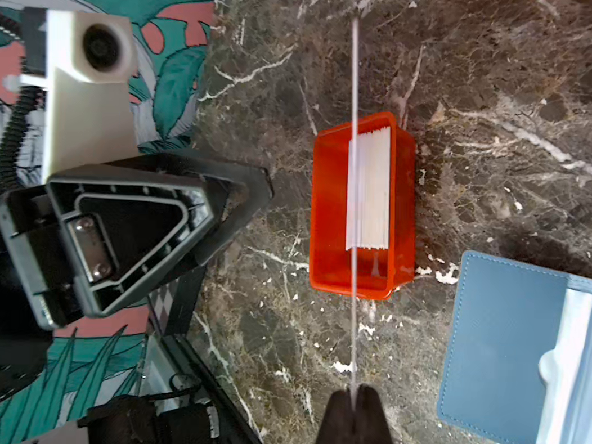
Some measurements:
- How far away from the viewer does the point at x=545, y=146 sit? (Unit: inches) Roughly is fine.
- About 9 inches.
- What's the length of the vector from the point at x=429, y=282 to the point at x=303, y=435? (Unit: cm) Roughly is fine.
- About 21 centimeters.
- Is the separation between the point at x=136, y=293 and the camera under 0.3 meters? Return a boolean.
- True
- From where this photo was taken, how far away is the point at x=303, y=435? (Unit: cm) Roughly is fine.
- About 40 centimeters.
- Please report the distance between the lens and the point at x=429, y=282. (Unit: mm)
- About 287 millimeters.
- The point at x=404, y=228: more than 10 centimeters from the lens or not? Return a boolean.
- True
